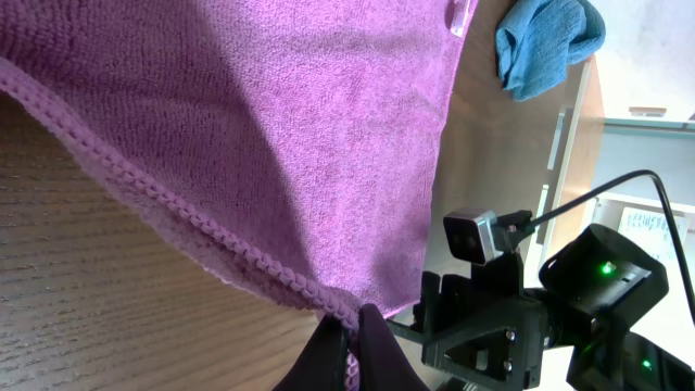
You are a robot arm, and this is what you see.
### From where the camera sits, does pixel column 209, row 345 lie nearer than pixel column 637, row 51? Yes or no?
Yes

### From where the camera sits, does pixel column 501, row 311 lie nearer than pixel column 657, row 224? Yes or no?
Yes

### From where the camera sits, does pixel column 23, row 260 lie nearer than pixel column 551, row 64? Yes or no?
Yes

### Pixel column 536, row 355 — depth? Use a full sentence.
Along the camera's viewing axis, pixel column 536, row 355 is 25 cm out.

